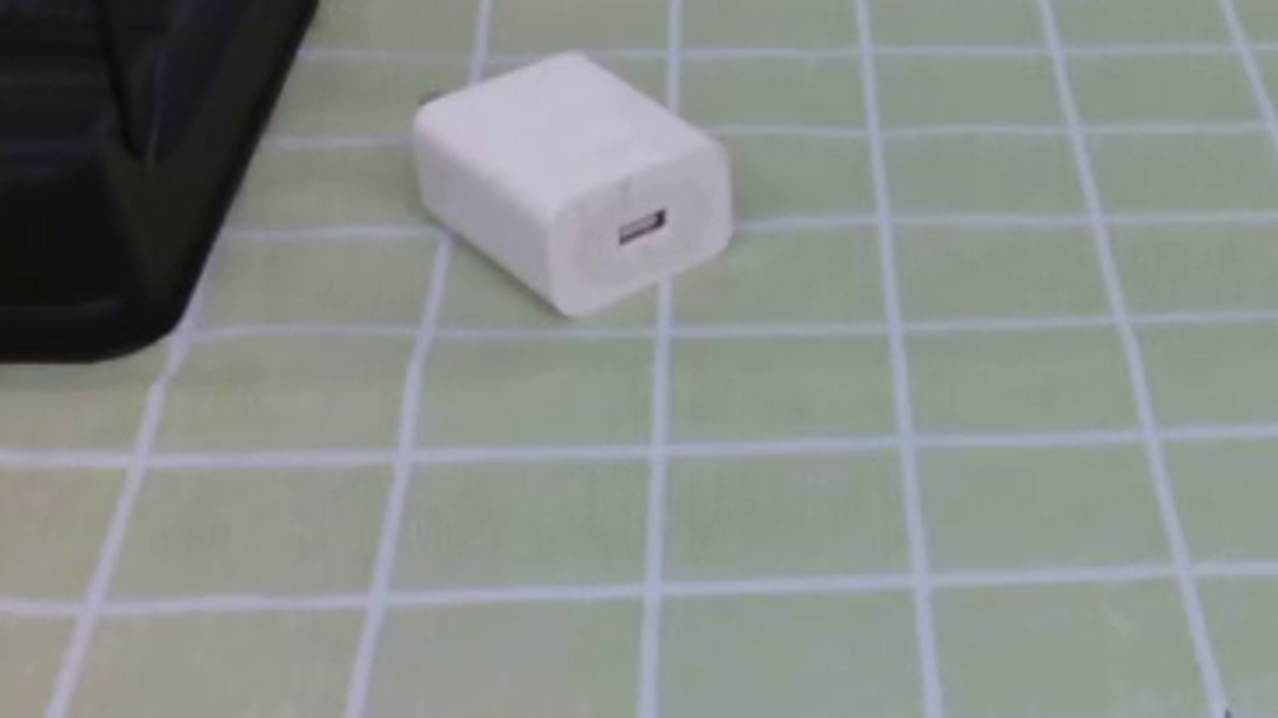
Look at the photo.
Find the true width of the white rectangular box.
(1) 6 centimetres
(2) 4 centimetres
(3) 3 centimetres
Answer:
(1) 6 centimetres
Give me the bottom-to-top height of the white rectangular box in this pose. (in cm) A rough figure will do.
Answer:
3 centimetres.
